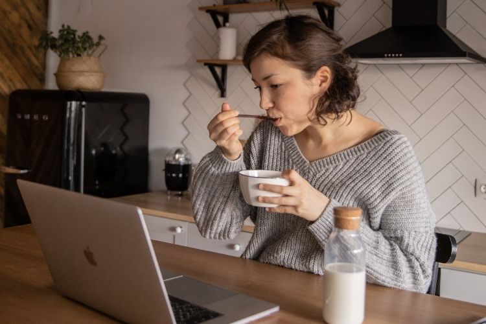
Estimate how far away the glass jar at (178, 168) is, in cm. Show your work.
Endpoints: (178, 147), (176, 194)
Real span ≈ 25.3 cm
Span in the image = √((178 − 176)² + (194 − 147)²) = 47 px
Focal length ≈ 600 px
Distance = focal length × real span / span in the image = 600 × 25.3 / 47 = 323.0 cm
